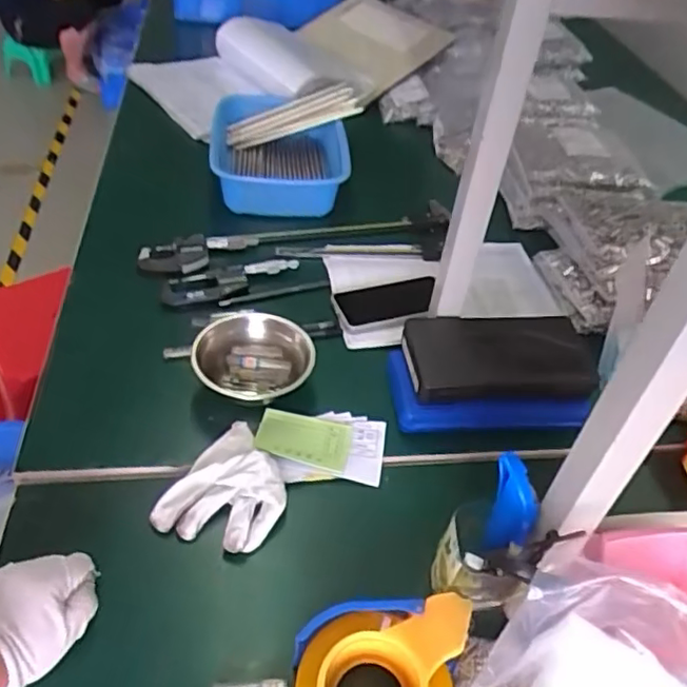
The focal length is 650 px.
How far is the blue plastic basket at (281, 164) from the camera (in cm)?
97.8
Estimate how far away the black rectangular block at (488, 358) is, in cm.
72.0
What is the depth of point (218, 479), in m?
0.606
